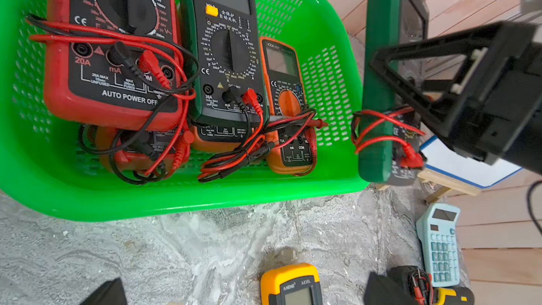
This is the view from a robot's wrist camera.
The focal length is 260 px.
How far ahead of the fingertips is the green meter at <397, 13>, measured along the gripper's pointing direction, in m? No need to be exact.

Close to 0.16 m.

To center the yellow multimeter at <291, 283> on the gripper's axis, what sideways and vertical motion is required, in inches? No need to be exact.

Move 2 in right and 7 in down.

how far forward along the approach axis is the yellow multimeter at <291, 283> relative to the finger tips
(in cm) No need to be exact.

The yellow multimeter at <291, 283>: 12 cm.

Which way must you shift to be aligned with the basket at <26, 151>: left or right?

My answer: left.

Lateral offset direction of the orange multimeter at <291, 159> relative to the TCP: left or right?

Right, that's it.

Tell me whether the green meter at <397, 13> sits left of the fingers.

no

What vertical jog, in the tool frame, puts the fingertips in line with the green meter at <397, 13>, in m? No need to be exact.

In the gripper's own frame, the vertical correction needed to align with the green meter at <397, 13> is 0.08 m up.

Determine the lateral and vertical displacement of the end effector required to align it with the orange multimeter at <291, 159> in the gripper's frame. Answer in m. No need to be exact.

It's 0.06 m right and 0.07 m down in the gripper's frame.

